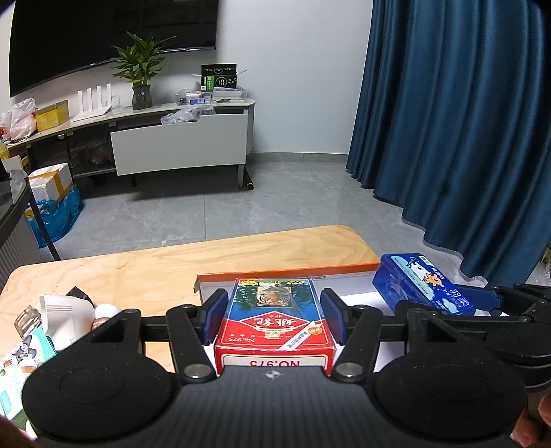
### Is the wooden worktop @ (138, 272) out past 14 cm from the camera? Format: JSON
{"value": true}

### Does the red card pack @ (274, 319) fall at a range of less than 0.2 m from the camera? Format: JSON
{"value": true}

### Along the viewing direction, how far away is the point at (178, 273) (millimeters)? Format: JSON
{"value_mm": 297}

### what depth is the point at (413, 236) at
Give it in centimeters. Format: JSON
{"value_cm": 107}

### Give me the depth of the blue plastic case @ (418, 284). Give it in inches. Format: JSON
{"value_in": 7}

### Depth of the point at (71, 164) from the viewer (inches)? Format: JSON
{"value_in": 38}

